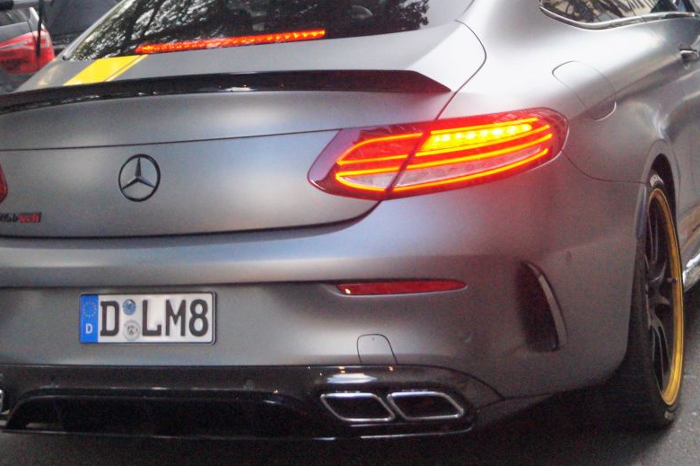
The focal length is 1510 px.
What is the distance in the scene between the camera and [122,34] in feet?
14.5

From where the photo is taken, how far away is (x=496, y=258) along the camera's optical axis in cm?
342

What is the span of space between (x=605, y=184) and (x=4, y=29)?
5228 mm

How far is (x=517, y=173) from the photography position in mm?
3494

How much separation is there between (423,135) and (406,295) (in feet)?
1.20

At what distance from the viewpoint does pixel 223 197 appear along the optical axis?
347 cm

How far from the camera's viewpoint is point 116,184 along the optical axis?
3.59m

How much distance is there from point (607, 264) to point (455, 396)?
61 centimetres

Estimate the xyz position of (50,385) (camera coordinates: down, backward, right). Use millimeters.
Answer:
(366, -3610, -717)

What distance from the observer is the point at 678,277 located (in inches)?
182

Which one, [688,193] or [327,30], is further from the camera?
[688,193]

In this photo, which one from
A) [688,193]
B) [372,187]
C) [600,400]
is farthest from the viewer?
[688,193]

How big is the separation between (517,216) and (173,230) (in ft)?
2.61

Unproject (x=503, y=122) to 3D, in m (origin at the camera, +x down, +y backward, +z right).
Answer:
(-0.26, -3.54, 0.36)

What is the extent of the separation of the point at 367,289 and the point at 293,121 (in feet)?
1.40

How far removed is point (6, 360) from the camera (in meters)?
3.67

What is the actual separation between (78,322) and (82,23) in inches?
329

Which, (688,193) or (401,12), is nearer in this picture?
(401,12)

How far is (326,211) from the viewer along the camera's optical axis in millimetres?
3406

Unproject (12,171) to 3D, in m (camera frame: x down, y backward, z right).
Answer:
(-0.15, -3.76, -0.85)

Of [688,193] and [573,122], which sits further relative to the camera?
[688,193]

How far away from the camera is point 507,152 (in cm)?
350

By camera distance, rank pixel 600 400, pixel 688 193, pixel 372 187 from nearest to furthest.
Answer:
pixel 372 187 < pixel 600 400 < pixel 688 193
